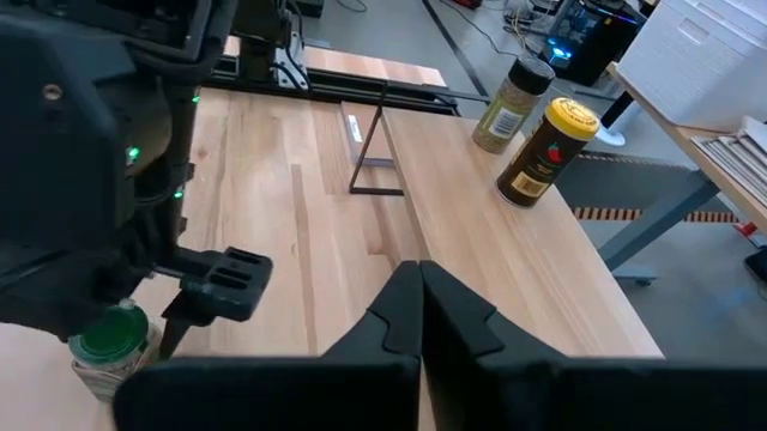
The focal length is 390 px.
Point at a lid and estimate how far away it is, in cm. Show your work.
Pixel: (573, 119)
Edges: (549, 104), (596, 132)
Size in the image = sqrt((596 - 549)^2 + (132 - 104)^2) = 55 px
Real size ≈ 4.9 cm
Distance from the camera = focal length * real size / size in the image = 390 * 4.9 / 55 = 34.7 cm
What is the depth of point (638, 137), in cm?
295.0
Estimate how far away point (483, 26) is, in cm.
347.6
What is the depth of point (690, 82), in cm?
95.8
